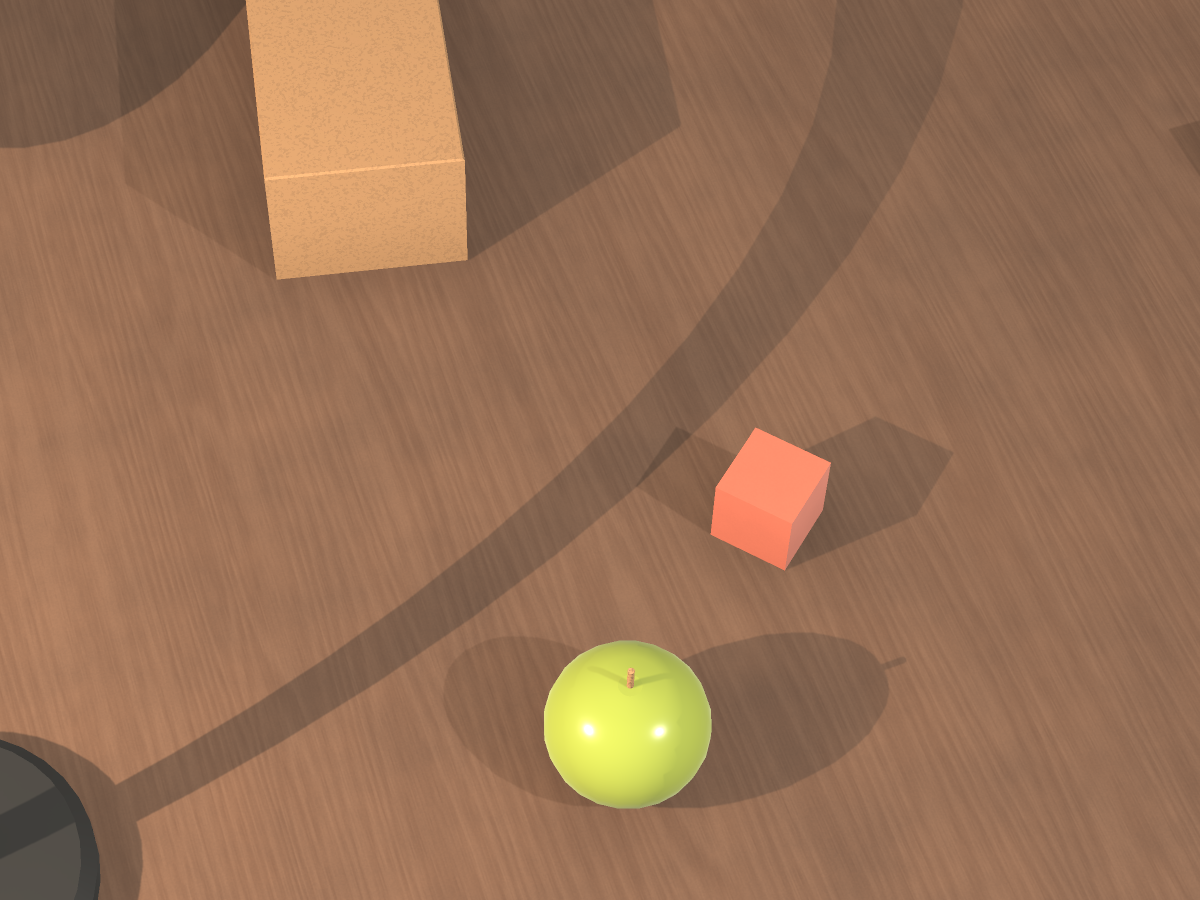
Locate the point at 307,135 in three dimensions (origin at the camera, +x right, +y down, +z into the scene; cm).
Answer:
(-11.7, -12.6, 102.6)

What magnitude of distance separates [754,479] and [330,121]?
0.228 meters

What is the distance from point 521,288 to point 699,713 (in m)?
0.239

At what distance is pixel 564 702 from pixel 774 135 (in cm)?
32.7

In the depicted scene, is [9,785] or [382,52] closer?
[9,785]

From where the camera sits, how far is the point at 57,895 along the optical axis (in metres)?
0.883

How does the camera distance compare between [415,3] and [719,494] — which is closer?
[719,494]

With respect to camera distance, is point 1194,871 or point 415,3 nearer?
point 1194,871

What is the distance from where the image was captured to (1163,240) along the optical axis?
3.574ft

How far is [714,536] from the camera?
0.997m

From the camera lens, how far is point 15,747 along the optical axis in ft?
3.017

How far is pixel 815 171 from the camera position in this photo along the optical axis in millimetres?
1107

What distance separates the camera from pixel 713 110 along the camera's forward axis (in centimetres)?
112.6

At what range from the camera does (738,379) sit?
40.99 inches

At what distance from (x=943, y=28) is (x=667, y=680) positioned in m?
0.399

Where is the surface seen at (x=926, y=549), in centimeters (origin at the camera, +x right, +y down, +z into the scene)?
(12.7, 3.9, 99.6)

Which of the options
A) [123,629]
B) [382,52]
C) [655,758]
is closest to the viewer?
[655,758]

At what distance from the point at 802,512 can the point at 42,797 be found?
0.299 metres

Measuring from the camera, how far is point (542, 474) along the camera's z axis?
39.83 inches

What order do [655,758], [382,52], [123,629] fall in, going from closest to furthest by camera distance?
[655,758] → [123,629] → [382,52]

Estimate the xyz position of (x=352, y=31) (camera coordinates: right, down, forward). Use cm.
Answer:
(-10.3, -17.3, 106.0)

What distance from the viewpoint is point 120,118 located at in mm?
1115

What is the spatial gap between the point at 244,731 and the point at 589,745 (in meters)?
0.138
